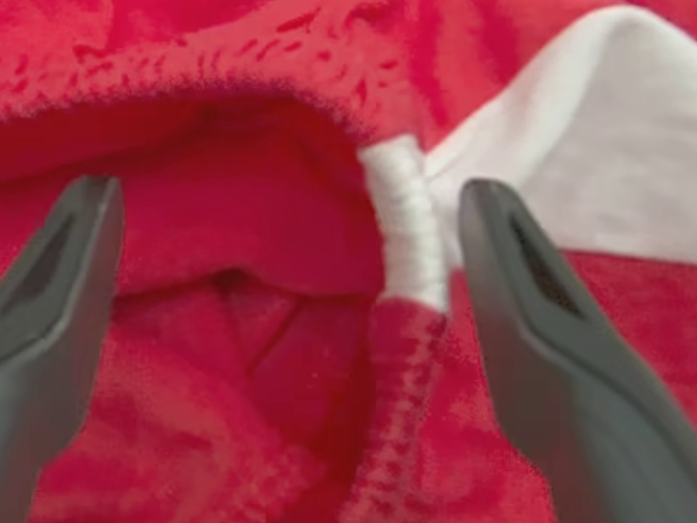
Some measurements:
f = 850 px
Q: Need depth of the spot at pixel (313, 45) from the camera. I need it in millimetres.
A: It's about 105 mm away.
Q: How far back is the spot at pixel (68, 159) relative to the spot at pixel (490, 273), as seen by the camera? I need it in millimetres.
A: It's 25 mm deeper.
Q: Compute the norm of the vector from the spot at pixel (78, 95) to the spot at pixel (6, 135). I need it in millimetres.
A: It comes to 13 mm.
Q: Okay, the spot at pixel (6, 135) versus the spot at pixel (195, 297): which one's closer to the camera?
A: It's the spot at pixel (6, 135).
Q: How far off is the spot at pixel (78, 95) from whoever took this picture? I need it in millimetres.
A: It's roughly 103 mm from the lens.
